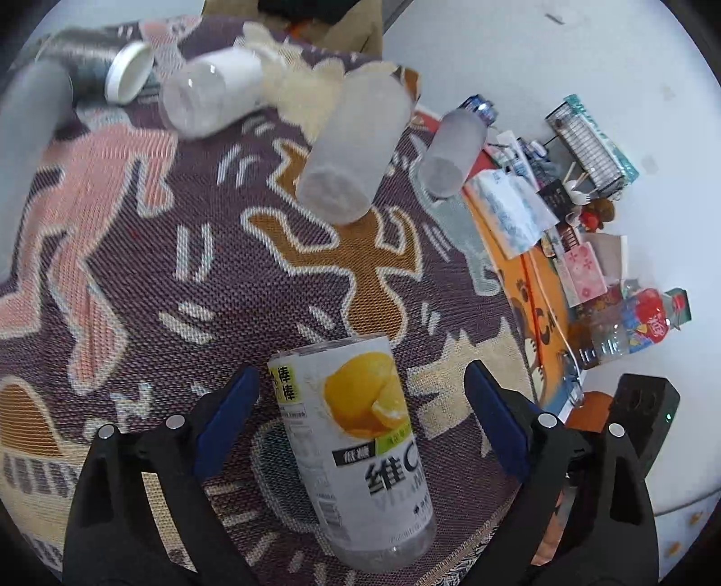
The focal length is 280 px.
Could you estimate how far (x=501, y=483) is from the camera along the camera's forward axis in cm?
21.4

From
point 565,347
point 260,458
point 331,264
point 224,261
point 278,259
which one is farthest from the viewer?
point 565,347

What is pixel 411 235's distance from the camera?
266 mm

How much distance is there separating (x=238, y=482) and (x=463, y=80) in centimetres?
133.9

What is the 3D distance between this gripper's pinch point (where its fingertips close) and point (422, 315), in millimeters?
116

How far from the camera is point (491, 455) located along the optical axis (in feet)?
0.722

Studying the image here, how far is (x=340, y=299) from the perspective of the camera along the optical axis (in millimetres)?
196

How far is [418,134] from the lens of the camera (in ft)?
1.258

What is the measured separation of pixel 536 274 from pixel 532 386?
0.850 feet

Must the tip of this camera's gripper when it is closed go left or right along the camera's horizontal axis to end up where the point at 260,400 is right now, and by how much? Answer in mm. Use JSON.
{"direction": "left", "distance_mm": 56}

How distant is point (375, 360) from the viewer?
11.6cm

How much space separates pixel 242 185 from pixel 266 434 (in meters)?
0.172

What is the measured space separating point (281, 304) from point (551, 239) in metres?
0.715

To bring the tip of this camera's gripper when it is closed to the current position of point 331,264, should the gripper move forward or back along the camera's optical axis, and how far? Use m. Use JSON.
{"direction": "forward", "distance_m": 0.072}

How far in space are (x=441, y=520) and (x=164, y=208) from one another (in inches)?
12.60

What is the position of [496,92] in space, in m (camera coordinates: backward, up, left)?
(-0.764, 0.752, -0.519)

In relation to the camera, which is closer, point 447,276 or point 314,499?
point 314,499

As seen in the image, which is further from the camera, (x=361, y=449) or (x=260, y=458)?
(x=260, y=458)

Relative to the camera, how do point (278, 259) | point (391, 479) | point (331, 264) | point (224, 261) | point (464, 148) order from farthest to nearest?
point (464, 148) > point (331, 264) > point (278, 259) > point (224, 261) > point (391, 479)

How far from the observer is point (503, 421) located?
80mm

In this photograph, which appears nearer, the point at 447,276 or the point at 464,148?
the point at 447,276

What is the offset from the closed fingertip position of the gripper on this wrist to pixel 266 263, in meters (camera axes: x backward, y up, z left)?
(-0.044, 0.051, 0.062)

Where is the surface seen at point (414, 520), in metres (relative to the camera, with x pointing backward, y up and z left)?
(-0.095, -0.110, -0.025)

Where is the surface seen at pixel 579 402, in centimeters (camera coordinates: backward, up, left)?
(-40.7, -23.7, -45.9)

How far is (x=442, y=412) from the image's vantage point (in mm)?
207

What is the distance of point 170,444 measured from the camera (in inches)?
2.33

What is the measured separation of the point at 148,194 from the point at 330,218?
0.464 feet
